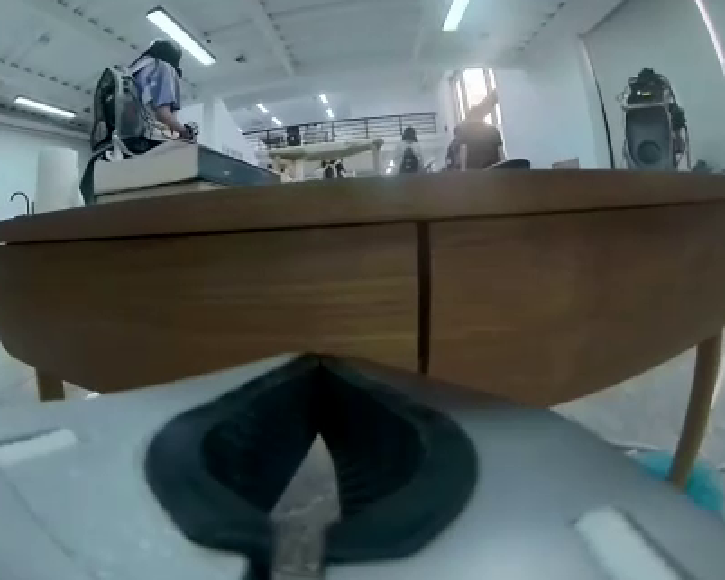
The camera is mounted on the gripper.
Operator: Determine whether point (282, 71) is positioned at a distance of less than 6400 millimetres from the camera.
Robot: Yep
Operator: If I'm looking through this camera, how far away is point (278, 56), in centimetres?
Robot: 270.4 centimetres
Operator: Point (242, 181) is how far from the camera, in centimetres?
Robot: 32.9 centimetres
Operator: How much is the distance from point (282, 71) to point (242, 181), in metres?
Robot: 4.433 metres
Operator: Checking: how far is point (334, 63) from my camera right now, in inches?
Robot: 126.3 inches
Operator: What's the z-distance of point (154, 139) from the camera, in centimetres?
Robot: 97.4 centimetres
